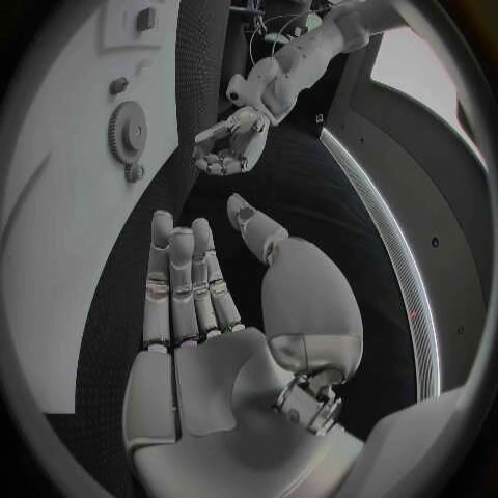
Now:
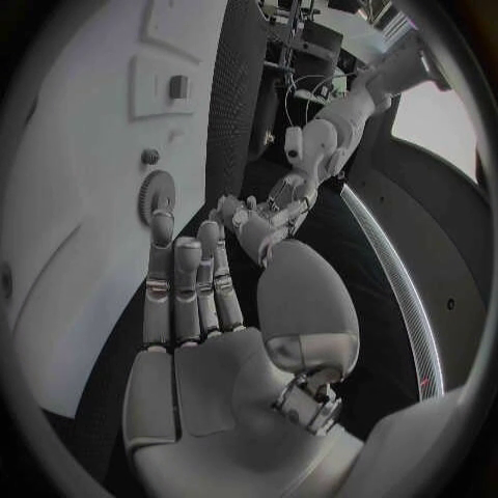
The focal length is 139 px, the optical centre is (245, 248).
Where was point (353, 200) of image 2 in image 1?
[332, 143]
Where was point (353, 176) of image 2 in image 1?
[332, 120]
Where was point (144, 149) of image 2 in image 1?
[113, 80]
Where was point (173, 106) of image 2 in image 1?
[141, 38]
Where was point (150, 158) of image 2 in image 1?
[119, 85]
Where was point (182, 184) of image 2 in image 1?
[153, 119]
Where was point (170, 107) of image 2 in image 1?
[138, 39]
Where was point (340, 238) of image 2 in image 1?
[322, 179]
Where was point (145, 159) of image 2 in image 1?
[114, 89]
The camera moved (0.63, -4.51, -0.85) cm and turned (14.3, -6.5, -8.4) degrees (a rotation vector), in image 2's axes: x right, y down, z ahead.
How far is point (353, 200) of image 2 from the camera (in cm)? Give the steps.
In image 1: (332, 143)
Lens distortion: too large to triangulate
Depth by eye ~ 184.1 cm
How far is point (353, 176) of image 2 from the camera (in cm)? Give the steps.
In image 1: (332, 120)
Lens distortion: too large to triangulate
Depth by eye ~ 189.0 cm
